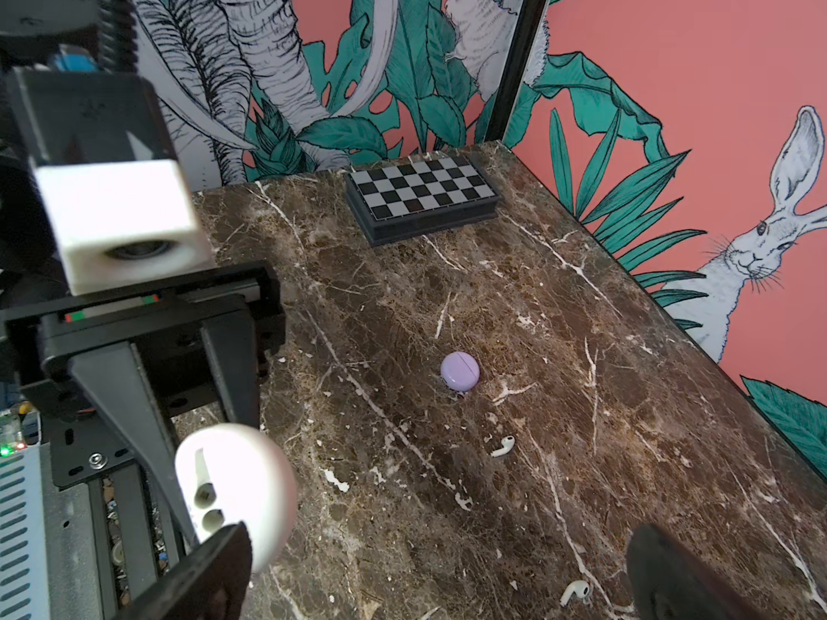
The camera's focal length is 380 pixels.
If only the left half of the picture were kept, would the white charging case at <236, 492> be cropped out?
no
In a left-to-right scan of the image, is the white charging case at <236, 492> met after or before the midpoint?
before
